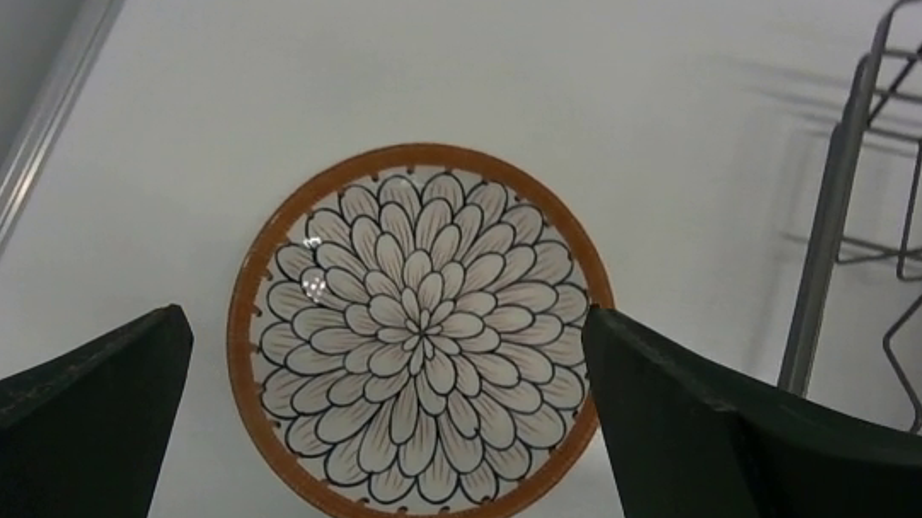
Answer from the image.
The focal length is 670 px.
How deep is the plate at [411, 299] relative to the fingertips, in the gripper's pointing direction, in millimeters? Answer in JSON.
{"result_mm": 137}
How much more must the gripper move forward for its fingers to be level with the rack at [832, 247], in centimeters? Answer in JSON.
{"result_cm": 14.2}
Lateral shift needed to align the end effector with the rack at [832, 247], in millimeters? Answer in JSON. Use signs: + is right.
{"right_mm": 233}
